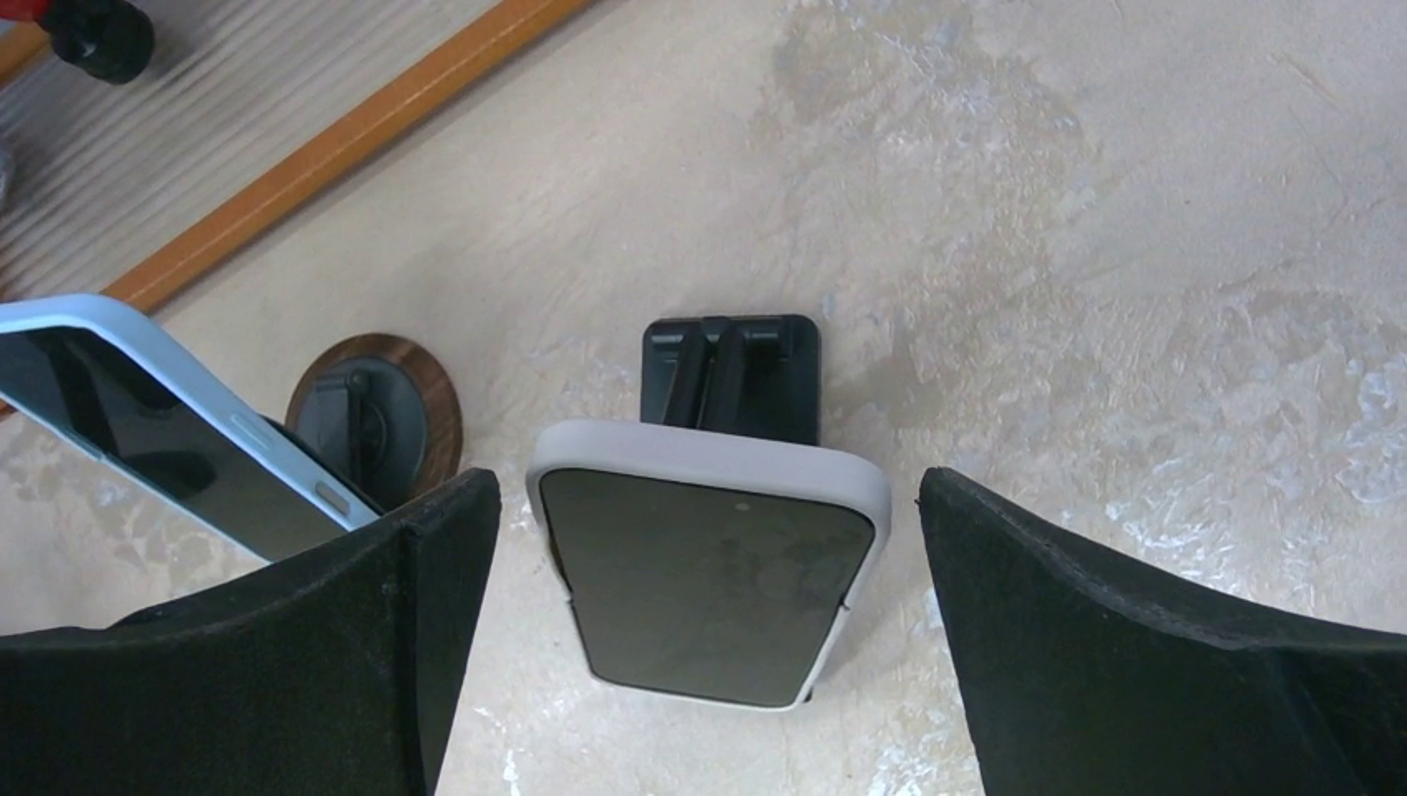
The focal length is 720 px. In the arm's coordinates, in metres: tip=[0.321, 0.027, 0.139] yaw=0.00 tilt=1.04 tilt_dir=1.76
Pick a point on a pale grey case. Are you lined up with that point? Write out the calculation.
Pale grey case: pixel (710, 564)
Spot straight below the gripper: (709, 483)
Offset right in the picture ≈ -0.005 m
Offset up in the picture ≈ -0.019 m
Picture right, in the arm's axes = (cos(yaw), sin(yaw)) = (cos(0.00), sin(0.00)) = (1.000, 0.000)
Picture up, in the arm's axes = (-sin(yaw), cos(yaw)) = (0.000, 1.000)
Move = offset right × picture right + offset up × picture up = -0.005 × (1.000, 0.000) + (-0.019) × (0.000, 1.000) = (-0.005, -0.019) m
Goal = tip + move = (0.321, 0.027) + (-0.005, -0.019) = (0.316, 0.008) m
Length of the move = √((-0.005)² + (-0.019)²) = 0.01965 m
Lined up (within 0.02 m)? 0.01965 < 0.02, so yes
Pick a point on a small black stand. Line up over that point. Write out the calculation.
Small black stand: pixel (732, 375)
Spot straight below the gripper: (709, 483)
Offset right in the picture ≈ -0.022 m, after correcting for the viewing angle (in raw pixels, the point is right of the landing spot)
Offset up in the picture ≈ 0.037 m
Picture right, in the arm's axes = (cos(yaw), sin(yaw)) = (cos(0.00), sin(0.00)) = (1.000, 0.000)
Picture up, in the arm's axes = (-sin(yaw), cos(yaw)) = (0.000, 1.000)
Move = offset right × picture right + offset up × picture up = -0.022 × (1.000, 0.000) + 0.037 × (0.000, 1.000) = (-0.022, 0.037) m
Goal = tip + move = (0.321, 0.027) + (-0.022, 0.037) = (0.299, 0.064) m
Length of the move = √((-0.022)² + 0.037²) = 0.043 m
Lined up before moving (within 0.02 m)? 0.043 ≥ 0.02, so no
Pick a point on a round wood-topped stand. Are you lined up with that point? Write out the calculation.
Round wood-topped stand: pixel (375, 410)
Spot straight below the gripper: (709, 483)
Offset right in the picture ≈ -0.189 m
Offset up in the picture ≈ 0.033 m
Picture right, in the arm's axes = (cos(yaw), sin(yaw)) = (cos(0.00), sin(0.00)) = (1.000, 0.000)
Picture up, in the arm's axes = (-sin(yaw), cos(yaw)) = (0.000, 1.000)
Move = offset right × picture right + offset up × picture up = -0.189 × (1.000, 0.000) + 0.033 × (0.000, 1.000) = (-0.189, 0.033) m
Goal = tip + move = (0.321, 0.027) + (-0.189, 0.033) = (0.132, 0.060) m
Length of the move = √((-0.189)² + 0.033²) = 0.192 m
Lined up (within 0.02 m)? 0.192 ≥ 0.02, so no
